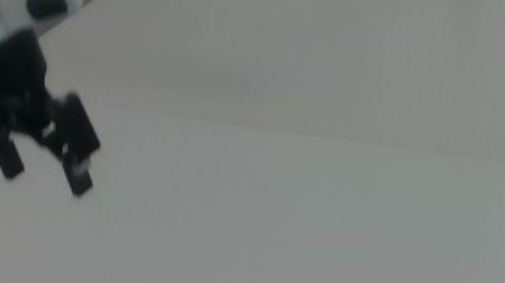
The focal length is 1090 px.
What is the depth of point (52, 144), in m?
0.97
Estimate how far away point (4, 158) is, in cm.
103.8
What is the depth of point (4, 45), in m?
0.92
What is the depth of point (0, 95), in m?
0.93
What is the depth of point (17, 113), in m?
0.96
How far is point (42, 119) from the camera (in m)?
0.96
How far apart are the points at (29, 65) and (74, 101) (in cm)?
4.8
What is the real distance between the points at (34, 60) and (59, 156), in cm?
8.9
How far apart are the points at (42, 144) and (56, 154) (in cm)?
1.6
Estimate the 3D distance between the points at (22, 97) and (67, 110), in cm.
4.4
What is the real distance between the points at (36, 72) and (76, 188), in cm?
11.4
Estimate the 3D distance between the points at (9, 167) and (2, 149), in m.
0.02
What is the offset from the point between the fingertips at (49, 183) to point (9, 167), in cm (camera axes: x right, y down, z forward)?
-4.1, -1.6, 1.3
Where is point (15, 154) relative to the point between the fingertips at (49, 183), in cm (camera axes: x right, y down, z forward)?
-3.7, -2.8, 1.6
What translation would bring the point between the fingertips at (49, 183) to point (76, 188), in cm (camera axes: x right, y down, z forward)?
3.4, 0.5, -3.9
